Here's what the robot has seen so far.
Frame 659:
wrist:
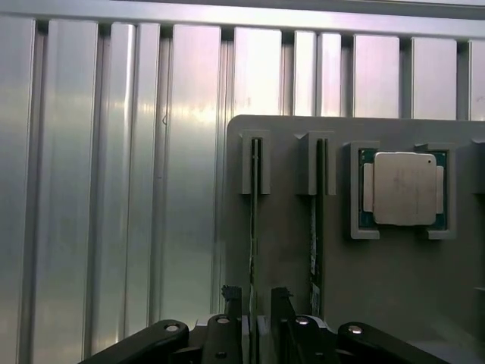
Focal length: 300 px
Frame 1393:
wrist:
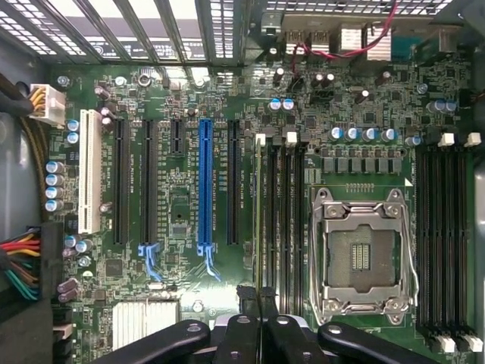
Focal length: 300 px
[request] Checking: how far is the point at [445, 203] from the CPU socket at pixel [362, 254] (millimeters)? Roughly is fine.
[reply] Approx. 74 millimetres.
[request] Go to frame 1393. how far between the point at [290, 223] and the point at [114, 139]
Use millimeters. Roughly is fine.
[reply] Approx. 141 millimetres.
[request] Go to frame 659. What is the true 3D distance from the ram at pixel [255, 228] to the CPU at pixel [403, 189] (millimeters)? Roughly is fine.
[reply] Approx. 90 millimetres.
